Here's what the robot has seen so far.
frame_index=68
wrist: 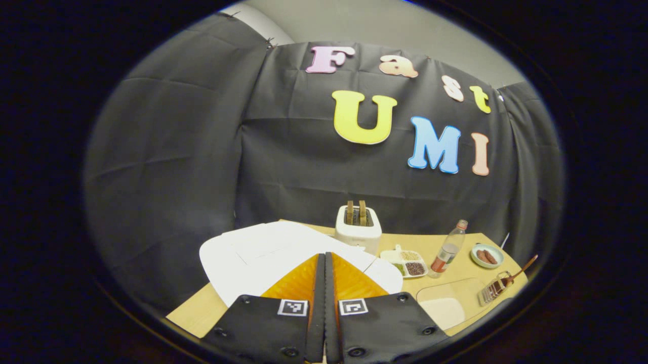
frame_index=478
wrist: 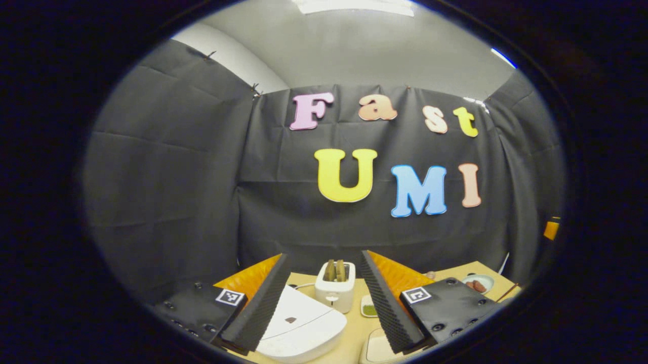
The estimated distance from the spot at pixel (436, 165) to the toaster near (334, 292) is 0.893 m.
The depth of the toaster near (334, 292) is 0.419 m.
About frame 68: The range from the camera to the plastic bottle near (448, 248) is 0.342 m.
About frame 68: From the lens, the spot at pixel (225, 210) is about 0.836 m away.
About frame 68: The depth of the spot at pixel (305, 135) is 0.827 m.
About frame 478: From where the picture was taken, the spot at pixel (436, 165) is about 0.779 m away.
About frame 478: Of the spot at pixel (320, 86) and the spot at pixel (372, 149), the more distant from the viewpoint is the spot at pixel (320, 86).
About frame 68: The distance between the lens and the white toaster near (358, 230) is 0.438 m.
